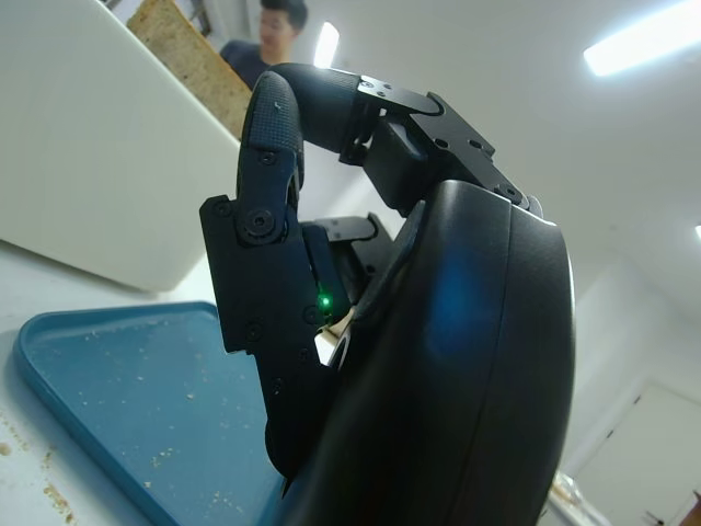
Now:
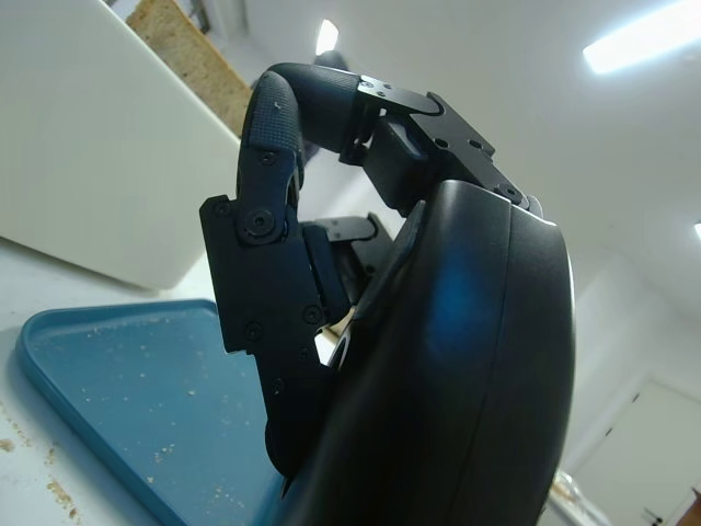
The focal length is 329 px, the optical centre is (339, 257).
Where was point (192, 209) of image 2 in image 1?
[191, 211]
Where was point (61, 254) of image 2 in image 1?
[60, 256]
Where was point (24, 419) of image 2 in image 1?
[21, 423]
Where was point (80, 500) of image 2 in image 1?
[76, 504]
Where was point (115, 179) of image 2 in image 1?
[114, 181]
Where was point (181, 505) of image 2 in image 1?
[178, 510]
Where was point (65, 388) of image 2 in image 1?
[62, 391]
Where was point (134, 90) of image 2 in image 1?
[133, 92]
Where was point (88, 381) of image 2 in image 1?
[85, 385]
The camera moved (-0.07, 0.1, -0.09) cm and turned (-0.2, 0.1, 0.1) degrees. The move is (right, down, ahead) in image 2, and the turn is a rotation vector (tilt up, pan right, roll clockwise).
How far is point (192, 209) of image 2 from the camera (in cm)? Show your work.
In image 1: (191, 211)
Lens distortion: small
Corrected for the turn = (191, 211) rotated by (0.2, -0.1, -0.1) degrees = (190, 210)
Disparity in x = 190 - 192 = -2 px, too small to triangulate
Depth: about 27.6 cm
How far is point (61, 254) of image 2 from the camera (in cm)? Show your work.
In image 1: (60, 256)
Lens distortion: small
Corrected for the turn = (60, 256) rotated by (0.2, -0.1, -0.1) degrees = (59, 255)
Disparity in x = 59 - 61 = -2 px, too small to triangulate
Depth: about 22.4 cm
